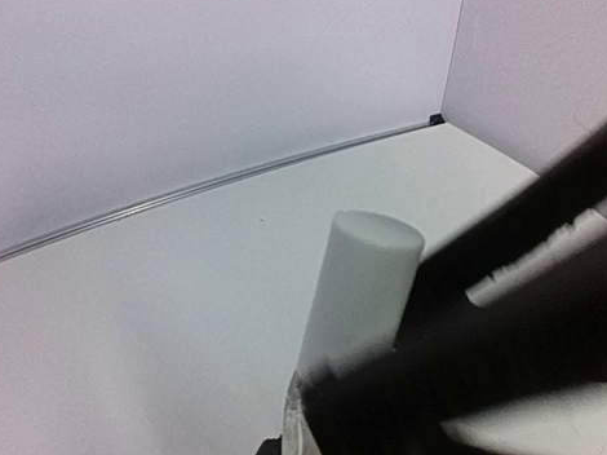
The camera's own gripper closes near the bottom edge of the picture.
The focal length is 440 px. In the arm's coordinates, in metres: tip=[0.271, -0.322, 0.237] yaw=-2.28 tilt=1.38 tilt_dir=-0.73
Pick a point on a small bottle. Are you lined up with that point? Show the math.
Small bottle: pixel (372, 252)
Spot straight below the gripper: (344, 453)
Gap right in the image ~ -0.002 m
Gap up in the image ~ 0.005 m
Image right, in the arm's axes = (cos(yaw), sin(yaw)) = (cos(-2.28), sin(-2.28)) = (-0.651, -0.759)
Image up, in the arm's axes = (-sin(yaw), cos(yaw)) = (0.759, -0.651)
Move = gap right * image right + gap up * image up = -0.002 * (-0.651, -0.759) + 0.005 * (0.759, -0.651) = (0.005, -0.002) m
New position = tip + move = (0.271, -0.322) + (0.005, -0.002) = (0.276, -0.324) m
Length of the move = sqrt(0.005**2 + (-0.002)**2) = 0.005 m
Lined up (within 0.02 m)? 0.005 < 0.02, so yes
